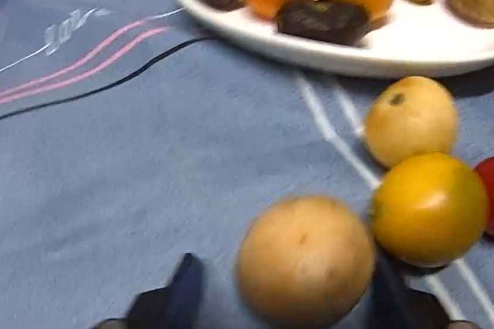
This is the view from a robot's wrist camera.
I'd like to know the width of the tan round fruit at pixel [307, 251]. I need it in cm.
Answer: 3.9 centimetres
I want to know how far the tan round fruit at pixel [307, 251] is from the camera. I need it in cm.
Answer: 9.9 centimetres
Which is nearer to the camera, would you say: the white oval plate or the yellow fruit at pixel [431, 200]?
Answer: the yellow fruit
